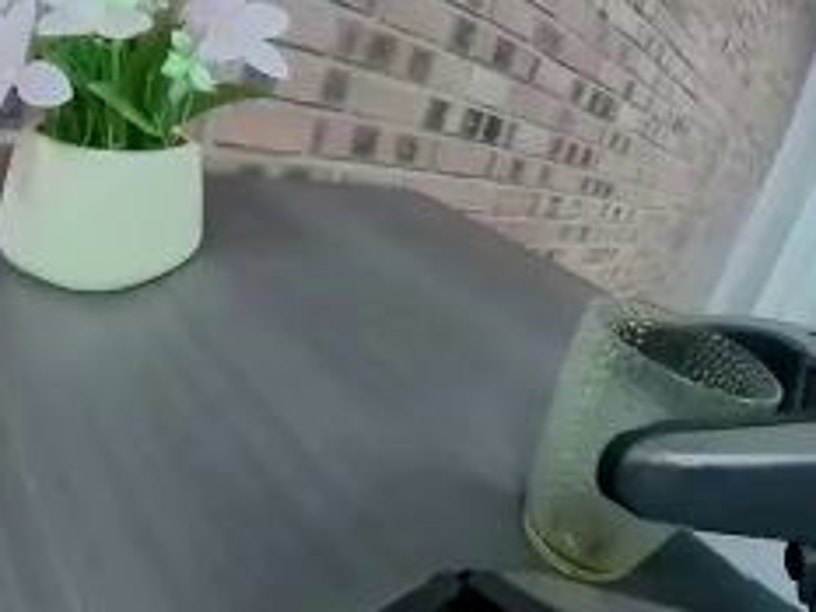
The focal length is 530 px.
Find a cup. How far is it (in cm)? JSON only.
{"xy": [635, 368], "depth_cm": 15.8}
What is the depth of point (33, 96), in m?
0.187
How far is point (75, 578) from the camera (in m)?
0.124
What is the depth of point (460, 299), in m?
0.429
